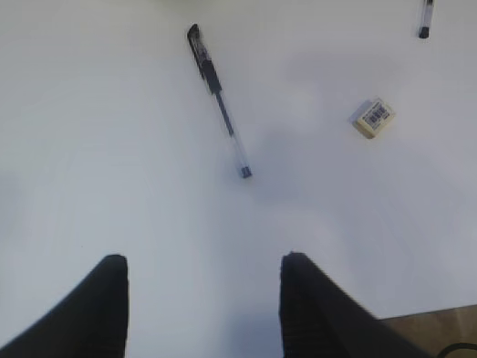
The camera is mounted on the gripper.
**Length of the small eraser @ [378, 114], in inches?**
1.4 inches

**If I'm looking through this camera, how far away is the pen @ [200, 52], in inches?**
16.4 inches

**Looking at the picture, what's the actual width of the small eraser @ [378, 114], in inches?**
0.9 inches

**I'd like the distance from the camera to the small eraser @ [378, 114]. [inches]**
16.2 inches

